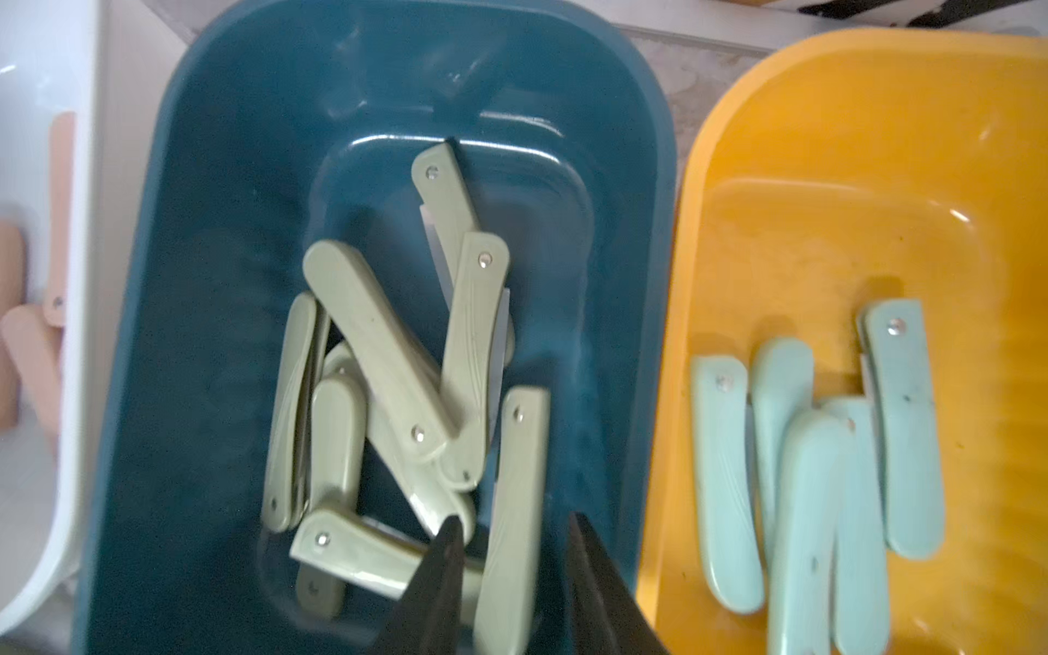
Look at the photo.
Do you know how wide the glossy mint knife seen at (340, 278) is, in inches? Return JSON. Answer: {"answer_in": 0.8}
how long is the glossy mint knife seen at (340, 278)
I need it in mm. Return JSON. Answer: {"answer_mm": 95}
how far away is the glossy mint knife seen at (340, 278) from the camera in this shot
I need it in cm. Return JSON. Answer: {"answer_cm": 15.1}
